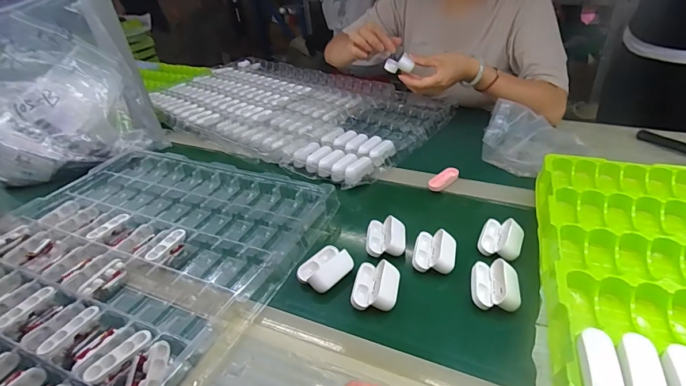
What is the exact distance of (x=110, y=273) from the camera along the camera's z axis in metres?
0.522

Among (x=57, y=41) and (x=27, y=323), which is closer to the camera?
(x=27, y=323)

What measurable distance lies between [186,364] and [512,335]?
353 mm

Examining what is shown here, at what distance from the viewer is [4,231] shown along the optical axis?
2.046 ft

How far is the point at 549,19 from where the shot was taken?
0.753 metres

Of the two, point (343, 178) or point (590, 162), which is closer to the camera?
point (590, 162)

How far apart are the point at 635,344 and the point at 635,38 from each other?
1007 millimetres

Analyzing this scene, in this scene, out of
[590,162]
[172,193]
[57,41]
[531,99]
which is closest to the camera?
[590,162]

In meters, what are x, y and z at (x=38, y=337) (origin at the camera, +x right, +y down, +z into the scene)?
(-0.330, 0.157, 0.448)

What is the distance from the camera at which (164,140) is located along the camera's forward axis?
2.925 feet

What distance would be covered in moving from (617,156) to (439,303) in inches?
18.86

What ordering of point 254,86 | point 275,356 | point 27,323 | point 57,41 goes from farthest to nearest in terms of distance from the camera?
1. point 254,86
2. point 57,41
3. point 27,323
4. point 275,356

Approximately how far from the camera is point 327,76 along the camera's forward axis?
1063 mm

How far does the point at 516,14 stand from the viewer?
0.772 m

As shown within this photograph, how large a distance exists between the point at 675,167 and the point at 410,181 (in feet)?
1.248

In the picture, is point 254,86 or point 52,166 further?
point 254,86

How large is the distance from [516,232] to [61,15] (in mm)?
909

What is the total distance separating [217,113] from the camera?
902mm

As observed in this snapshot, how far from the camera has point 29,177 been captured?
2.503ft

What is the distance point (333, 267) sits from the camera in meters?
0.499

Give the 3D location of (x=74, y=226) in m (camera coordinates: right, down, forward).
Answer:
(-0.414, 0.051, 0.633)

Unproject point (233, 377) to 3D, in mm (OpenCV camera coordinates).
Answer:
(-109, 185, 400)

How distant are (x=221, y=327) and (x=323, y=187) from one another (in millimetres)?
249
